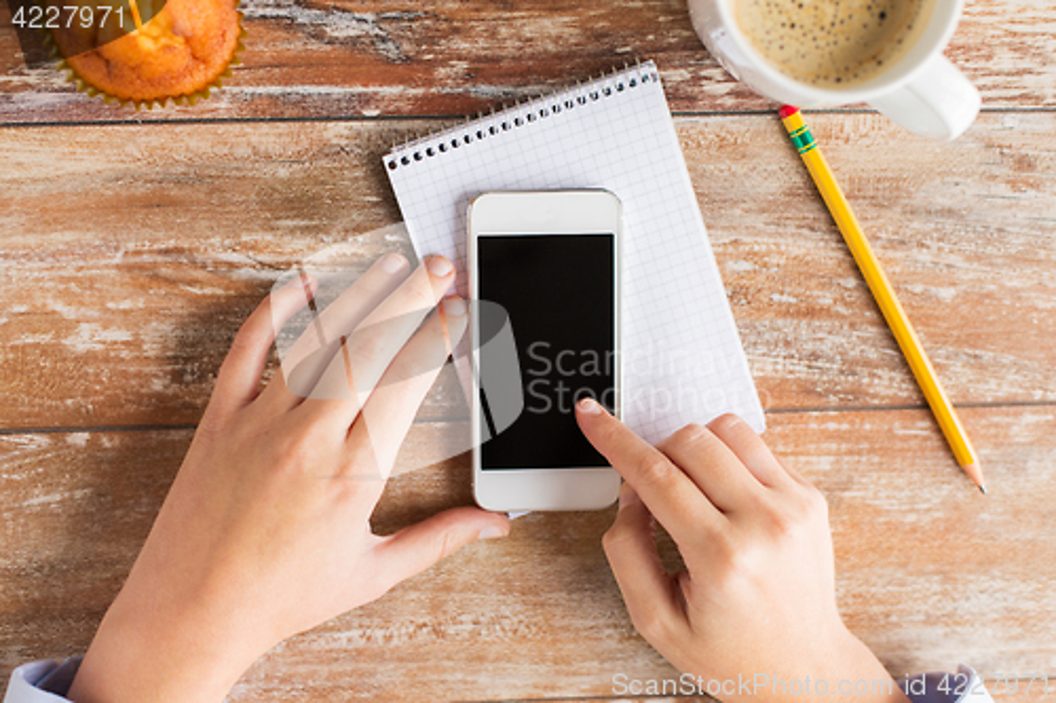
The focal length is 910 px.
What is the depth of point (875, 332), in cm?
36.3
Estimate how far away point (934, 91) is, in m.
0.285
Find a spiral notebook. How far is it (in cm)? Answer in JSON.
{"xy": [655, 231], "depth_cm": 35.4}
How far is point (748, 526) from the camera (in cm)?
31.4
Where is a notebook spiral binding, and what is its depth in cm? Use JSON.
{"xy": [520, 115], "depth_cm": 34.6}
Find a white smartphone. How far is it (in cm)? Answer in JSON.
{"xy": [543, 347], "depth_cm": 35.1}
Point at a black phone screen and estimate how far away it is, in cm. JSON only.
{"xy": [550, 343], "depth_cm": 35.1}
